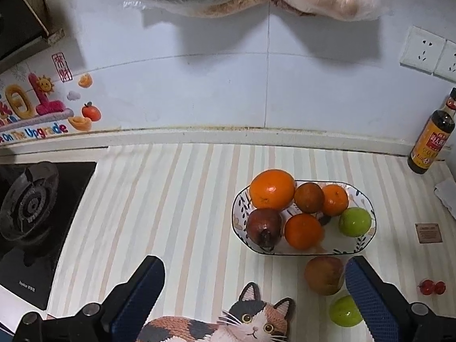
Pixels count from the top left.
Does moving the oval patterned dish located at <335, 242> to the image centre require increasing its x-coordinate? no
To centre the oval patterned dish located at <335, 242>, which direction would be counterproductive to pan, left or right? left
